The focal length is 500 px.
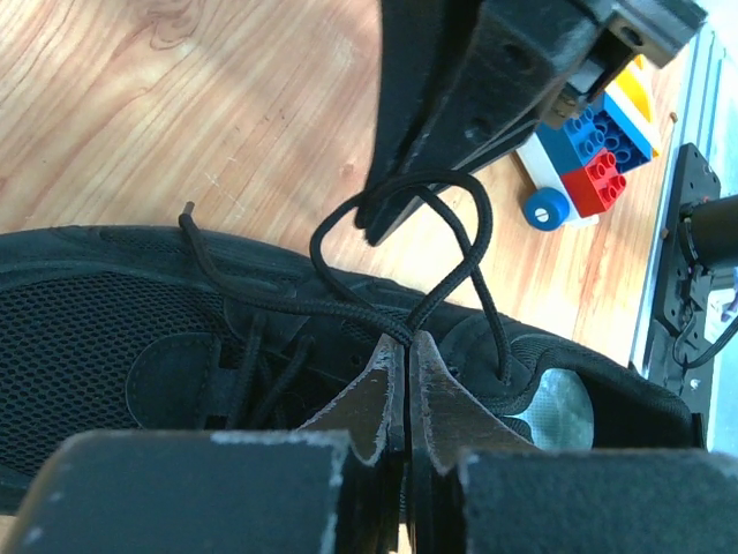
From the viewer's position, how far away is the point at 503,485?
0.032 m

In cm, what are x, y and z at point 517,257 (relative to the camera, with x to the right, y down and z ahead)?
(9.5, -1.2, 31.4)

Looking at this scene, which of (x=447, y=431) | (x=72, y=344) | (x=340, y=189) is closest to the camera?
(x=447, y=431)

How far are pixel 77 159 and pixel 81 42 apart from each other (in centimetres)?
4.8

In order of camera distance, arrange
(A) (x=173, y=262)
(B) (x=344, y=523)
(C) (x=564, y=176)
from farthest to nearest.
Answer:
(C) (x=564, y=176) → (A) (x=173, y=262) → (B) (x=344, y=523)

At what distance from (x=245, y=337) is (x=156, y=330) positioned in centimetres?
2.2

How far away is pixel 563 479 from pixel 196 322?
0.123m

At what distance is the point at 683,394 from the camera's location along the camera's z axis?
388 millimetres

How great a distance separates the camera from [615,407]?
8.46 inches

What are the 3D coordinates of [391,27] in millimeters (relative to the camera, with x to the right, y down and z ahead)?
(6, -67, 134)

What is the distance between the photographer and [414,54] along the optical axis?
0.444ft

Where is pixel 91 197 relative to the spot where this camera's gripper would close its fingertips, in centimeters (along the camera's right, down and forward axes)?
(-11.5, -4.8, 4.6)

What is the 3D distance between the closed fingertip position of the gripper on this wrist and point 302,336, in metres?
0.031

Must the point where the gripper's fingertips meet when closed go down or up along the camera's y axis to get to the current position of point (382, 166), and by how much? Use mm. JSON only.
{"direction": "up", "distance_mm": 57}

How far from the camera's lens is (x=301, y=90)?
25.0cm

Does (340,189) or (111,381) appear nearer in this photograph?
(111,381)

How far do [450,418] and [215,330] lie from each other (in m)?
0.080

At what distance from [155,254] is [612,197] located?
10.16 inches

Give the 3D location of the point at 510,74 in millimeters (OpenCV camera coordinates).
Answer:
(34, -48, 116)

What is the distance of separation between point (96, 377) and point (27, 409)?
15mm

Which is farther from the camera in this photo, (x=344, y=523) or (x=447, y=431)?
(x=447, y=431)

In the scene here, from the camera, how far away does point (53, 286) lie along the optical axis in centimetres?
13.3

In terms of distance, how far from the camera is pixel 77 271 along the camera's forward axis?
0.449 ft

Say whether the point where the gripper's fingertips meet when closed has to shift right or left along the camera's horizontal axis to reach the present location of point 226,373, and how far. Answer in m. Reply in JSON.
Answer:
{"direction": "left", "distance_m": 0.050}

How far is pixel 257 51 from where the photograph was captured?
0.240m

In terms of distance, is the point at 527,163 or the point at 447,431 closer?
the point at 447,431

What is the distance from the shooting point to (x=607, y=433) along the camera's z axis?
225 millimetres
